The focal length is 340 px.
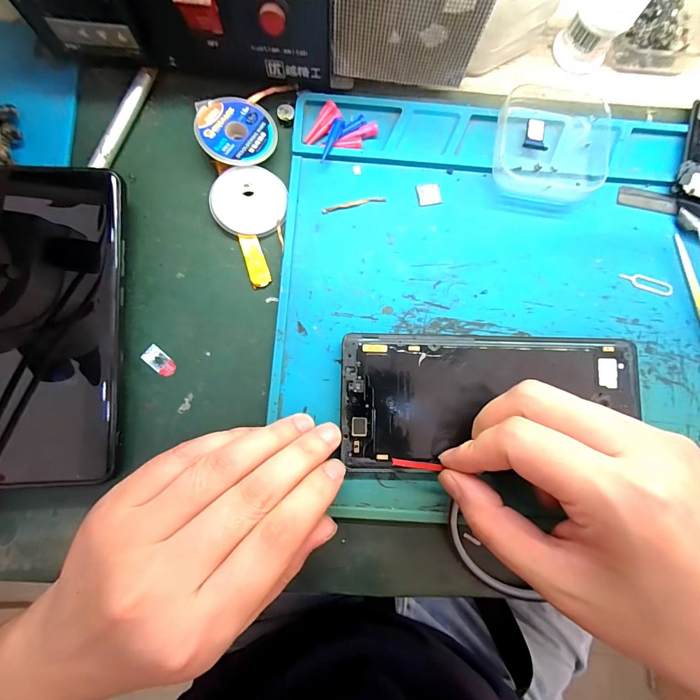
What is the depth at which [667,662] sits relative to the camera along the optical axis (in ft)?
0.376

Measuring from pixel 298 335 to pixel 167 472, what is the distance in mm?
92

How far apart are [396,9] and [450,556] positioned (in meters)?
0.292

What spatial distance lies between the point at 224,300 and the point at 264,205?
0.199 feet

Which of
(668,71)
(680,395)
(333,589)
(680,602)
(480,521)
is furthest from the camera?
(668,71)

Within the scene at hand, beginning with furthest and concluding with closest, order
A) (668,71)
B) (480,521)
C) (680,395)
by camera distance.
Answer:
(668,71), (680,395), (480,521)

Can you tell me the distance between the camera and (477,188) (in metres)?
0.211

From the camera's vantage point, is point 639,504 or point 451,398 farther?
point 451,398

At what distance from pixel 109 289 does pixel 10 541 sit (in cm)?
14.0

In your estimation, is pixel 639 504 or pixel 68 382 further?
pixel 68 382

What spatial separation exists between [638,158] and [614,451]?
0.200 metres

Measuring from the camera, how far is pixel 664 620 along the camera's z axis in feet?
0.367

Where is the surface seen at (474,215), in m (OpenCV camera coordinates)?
(0.076, -0.082, 0.209)

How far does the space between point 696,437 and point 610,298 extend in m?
0.092

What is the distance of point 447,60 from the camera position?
0.198 meters

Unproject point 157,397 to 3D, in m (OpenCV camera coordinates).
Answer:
(-0.107, 0.027, 0.191)

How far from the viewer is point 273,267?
0.663 feet

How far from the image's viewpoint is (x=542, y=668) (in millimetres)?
377

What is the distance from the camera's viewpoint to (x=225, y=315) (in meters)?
0.200

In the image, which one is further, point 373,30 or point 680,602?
point 373,30

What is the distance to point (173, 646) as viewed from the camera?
0.116 meters

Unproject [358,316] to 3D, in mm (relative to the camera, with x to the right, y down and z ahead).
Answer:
(5, -20, 200)

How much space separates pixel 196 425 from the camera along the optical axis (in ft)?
0.627
